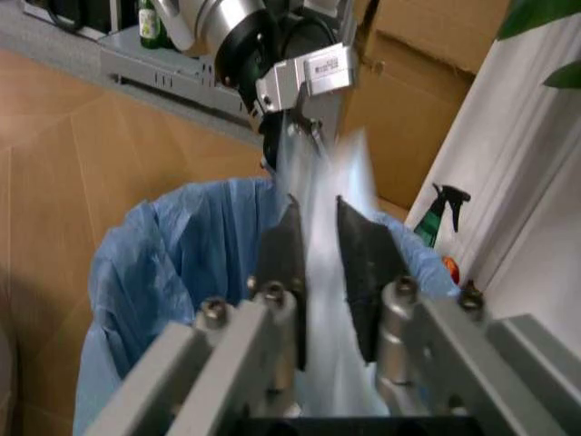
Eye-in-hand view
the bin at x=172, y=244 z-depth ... 25.4 centimeters
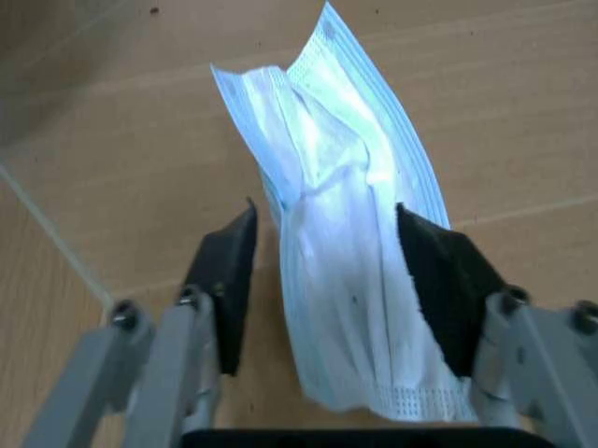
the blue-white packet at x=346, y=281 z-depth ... 15.2 centimeters
